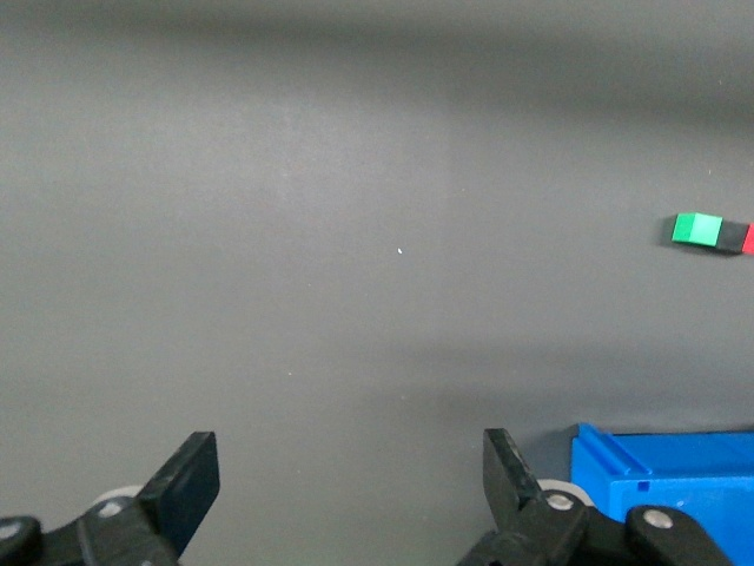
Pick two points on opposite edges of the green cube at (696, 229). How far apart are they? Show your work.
True size ≈ 3.8 cm
Edges: (694, 243), (699, 213)
Size in the image = √((699 - 694)² + (243 - 213)²) = 30 px
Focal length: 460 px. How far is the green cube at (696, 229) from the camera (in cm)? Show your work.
Depth = focal length × true size / size in the image = 460 × 3.8 / 30 = 58.3 cm
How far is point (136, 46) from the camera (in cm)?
57.5
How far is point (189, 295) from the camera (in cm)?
61.7
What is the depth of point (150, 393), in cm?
63.6
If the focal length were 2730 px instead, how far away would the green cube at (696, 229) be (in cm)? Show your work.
Depth = focal length × true size / size in the image = 2730 × 3.8 / 30 = 345.8 cm
